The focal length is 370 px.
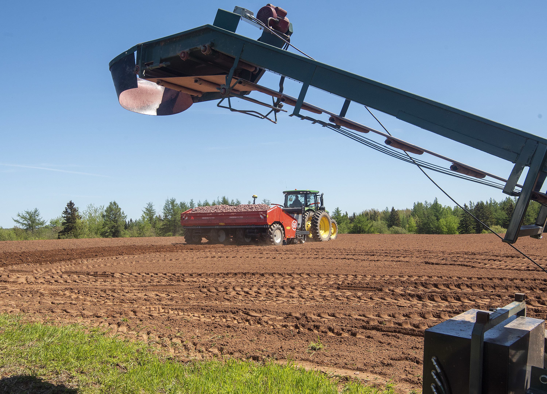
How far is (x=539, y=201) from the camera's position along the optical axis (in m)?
2.55

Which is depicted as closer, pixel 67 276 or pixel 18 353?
pixel 18 353

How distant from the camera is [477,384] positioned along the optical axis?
1.68 meters

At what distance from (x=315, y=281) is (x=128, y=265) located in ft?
18.4

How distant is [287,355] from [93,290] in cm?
480

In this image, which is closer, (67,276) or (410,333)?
(410,333)

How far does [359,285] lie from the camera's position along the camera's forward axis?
7.32 m

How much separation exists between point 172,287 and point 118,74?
178 inches

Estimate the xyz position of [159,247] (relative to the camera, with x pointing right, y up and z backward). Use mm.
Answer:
(-4921, -2171, -15836)

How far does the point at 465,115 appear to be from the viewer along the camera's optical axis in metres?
2.77

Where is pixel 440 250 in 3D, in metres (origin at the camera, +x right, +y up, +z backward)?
(6.33, -2.04, -13.91)

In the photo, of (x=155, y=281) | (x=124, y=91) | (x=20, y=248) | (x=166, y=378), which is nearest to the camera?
(x=166, y=378)

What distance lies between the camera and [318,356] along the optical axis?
397cm

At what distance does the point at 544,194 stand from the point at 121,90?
428 cm

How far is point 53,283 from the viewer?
7891 millimetres

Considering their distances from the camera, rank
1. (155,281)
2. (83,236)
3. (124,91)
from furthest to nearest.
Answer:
(83,236), (155,281), (124,91)

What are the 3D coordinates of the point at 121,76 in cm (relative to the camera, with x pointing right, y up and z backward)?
(-179, 142, -432)

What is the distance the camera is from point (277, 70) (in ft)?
11.5

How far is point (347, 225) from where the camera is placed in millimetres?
40531

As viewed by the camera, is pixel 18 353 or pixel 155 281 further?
pixel 155 281

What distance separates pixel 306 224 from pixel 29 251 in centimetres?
1155

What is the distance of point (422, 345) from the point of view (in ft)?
14.0

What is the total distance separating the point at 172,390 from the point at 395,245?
1450 cm
